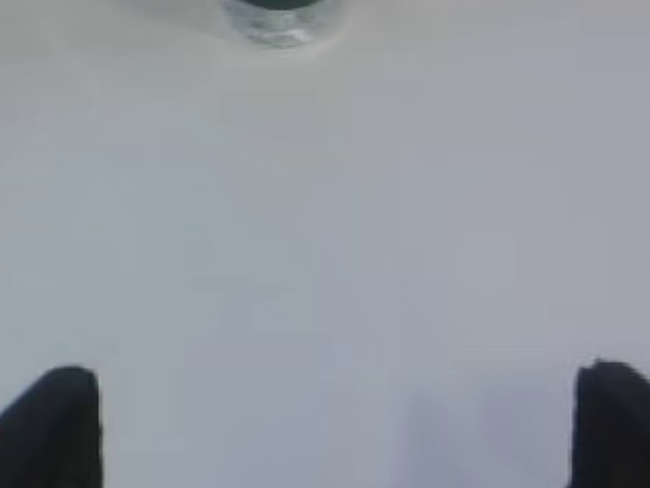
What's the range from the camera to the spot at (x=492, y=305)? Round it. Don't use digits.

thirty-nine centimetres

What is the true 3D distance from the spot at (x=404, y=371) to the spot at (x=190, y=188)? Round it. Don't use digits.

twelve centimetres

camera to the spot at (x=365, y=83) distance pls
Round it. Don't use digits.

forty-six centimetres

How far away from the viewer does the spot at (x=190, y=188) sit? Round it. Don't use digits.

forty-two centimetres

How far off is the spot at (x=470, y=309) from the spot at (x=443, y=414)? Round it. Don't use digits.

five centimetres

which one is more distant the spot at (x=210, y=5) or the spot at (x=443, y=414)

the spot at (x=210, y=5)

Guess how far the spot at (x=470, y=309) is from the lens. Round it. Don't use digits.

thirty-nine centimetres

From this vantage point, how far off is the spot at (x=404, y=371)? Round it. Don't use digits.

thirty-eight centimetres

